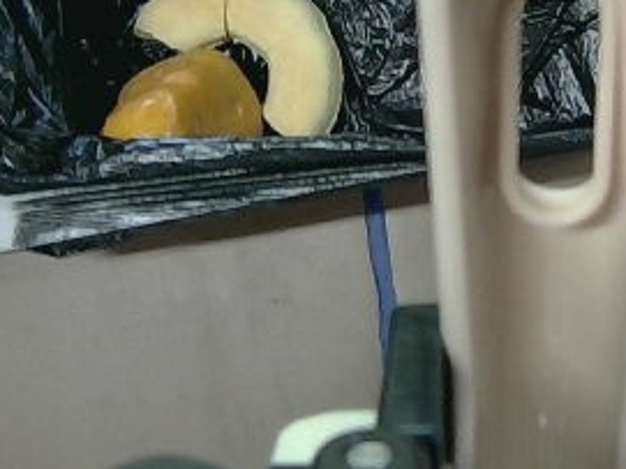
Prompt: How far is the point at x=202, y=347 from me, looking through this camera? Tell me briefly.
Response: 0.538 metres from the camera.

Prompt: From the camera, how far is the point at x=347, y=116? Tell me briefly.
Response: Its depth is about 0.504 metres.

Prompt: camera to the point at x=331, y=324 distance pls
Tell me briefly.
Response: Somewhere near 0.524 metres.

Prompt: Does the gap between the lens and the point at x=42, y=410 exceed 0.27 metres?
Response: yes

Prompt: Tell me if the point at x=259, y=192 is farther away than the point at x=567, y=250.
Response: yes

Prompt: Tell me if the point at x=109, y=343 is beyond 0.2 metres from the camera.
Response: yes

Prompt: how far away is the point at x=347, y=116 from the point at x=202, y=347
Tell me briefly.
Response: Best guess: 0.133 metres.

